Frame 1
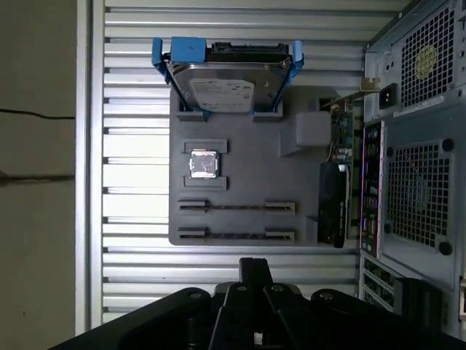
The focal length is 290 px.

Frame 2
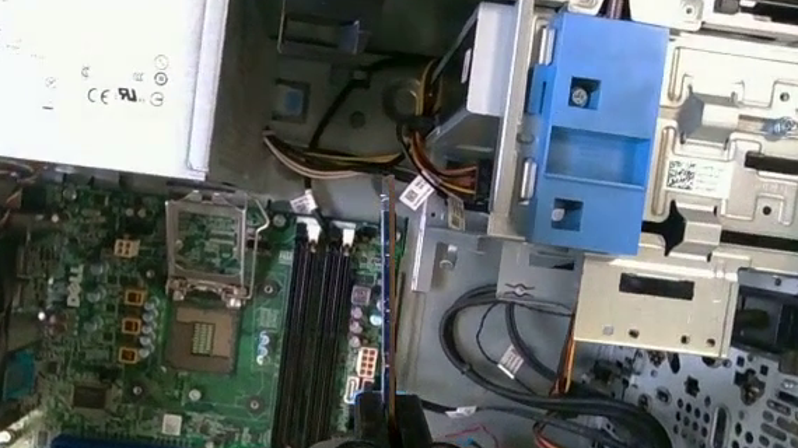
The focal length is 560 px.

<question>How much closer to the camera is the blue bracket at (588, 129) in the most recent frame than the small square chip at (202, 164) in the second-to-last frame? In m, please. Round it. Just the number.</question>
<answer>0.16</answer>
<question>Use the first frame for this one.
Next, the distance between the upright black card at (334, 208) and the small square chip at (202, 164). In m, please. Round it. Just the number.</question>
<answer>0.16</answer>
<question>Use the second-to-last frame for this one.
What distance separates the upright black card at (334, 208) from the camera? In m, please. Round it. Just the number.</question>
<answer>0.31</answer>
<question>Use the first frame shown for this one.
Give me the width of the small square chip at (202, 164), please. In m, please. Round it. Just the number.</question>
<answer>0.04</answer>
